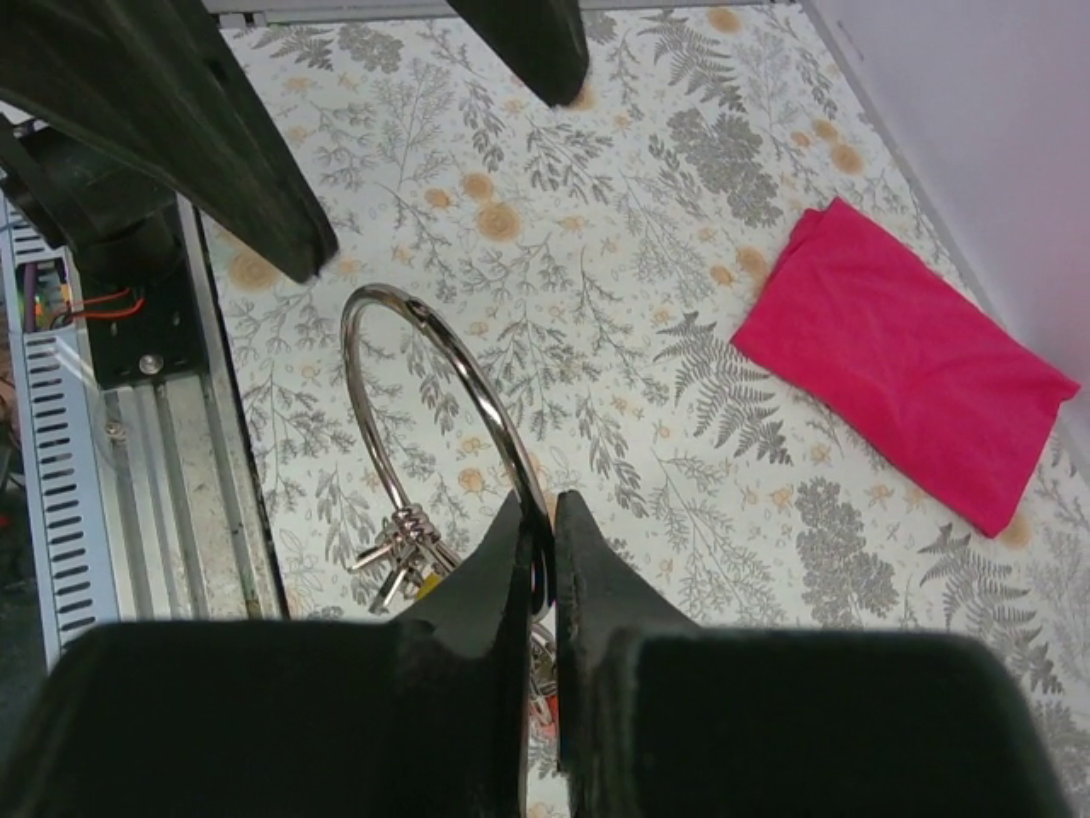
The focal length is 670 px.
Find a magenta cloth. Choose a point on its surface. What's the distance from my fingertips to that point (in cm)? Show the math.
Where the fingertips would meet: at (547, 500), depth ~ 14.9 cm
Magenta cloth: at (854, 322), depth ~ 60.2 cm
Forward = object depth - fingertip depth = 60.2 - 14.9 = 45.3 cm
Right of the fingertips ~ 27.6 cm
Down from the fingertips ~ -10.4 cm
Distance = sqrt(forward**2 + right**2 + down**2) = sqrt(45.3**2 + 27.6**2 + (-10.4)**2) = 54.1 cm
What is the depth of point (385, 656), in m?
0.03
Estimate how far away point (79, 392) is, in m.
0.45
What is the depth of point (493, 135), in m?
0.61
